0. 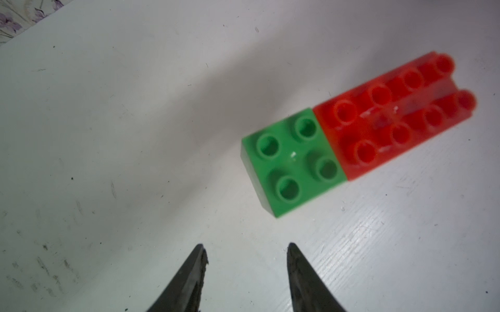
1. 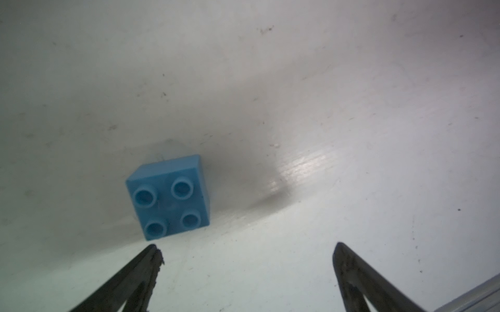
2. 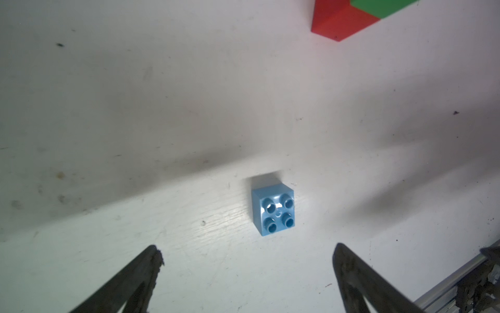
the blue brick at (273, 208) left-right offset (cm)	2.1 right
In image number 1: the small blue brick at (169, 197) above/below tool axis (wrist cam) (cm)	3.4 up
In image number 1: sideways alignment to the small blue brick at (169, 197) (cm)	3.6 left
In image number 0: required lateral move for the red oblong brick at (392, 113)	right
